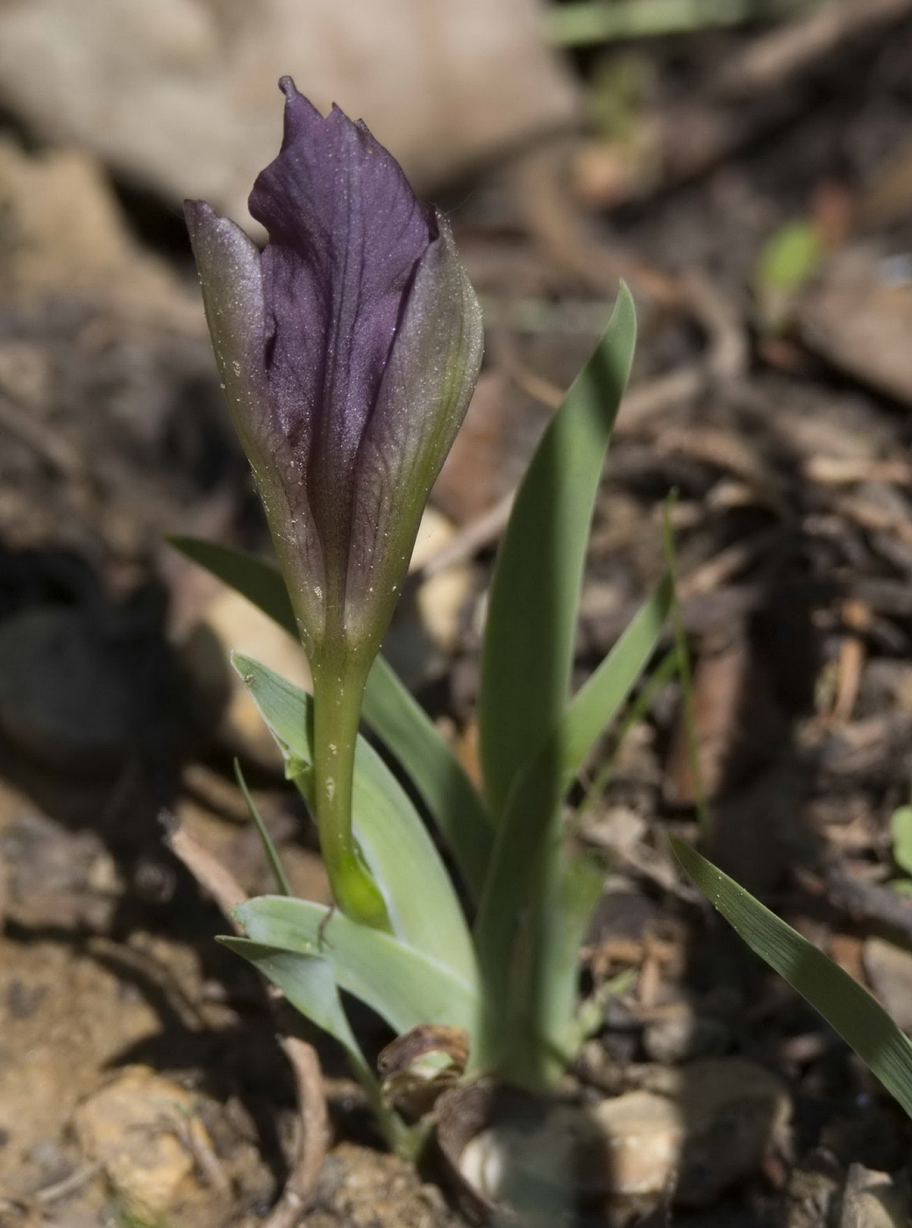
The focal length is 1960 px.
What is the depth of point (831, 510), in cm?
25.5
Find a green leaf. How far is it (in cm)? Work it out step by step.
Position in the image: (549, 567)
Opposite edges: (497, 818), (623, 284)
Apparent size = √((623 − 497)² + (818 − 284)²) = 549 px
Actual size ≈ 5.2 cm
Distance = focal length × actual size ÷ apparent size = 1960 × 5.2 ÷ 549 = 18.6 cm
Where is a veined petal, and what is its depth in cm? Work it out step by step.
Position in the image: (331, 298)
Opposite edges: (335, 107), (339, 616)
Apparent size = √((339 − 335)² + (616 − 107)²) = 509 px
Actual size ≈ 3.9 cm
Distance = focal length × actual size ÷ apparent size = 1960 × 3.9 ÷ 509 = 15.0 cm
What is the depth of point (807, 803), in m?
0.226
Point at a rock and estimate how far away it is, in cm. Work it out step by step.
Position in the image: (690, 1131)
Opposite edges: (587, 1166), (786, 1096)
Apparent size = √((786 − 587)² + (1166 − 1096)²) = 211 px
Actual size ≈ 2.1 cm
Distance = focal length × actual size ÷ apparent size = 1960 × 2.1 ÷ 211 = 19.5 cm
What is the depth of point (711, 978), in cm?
21.3
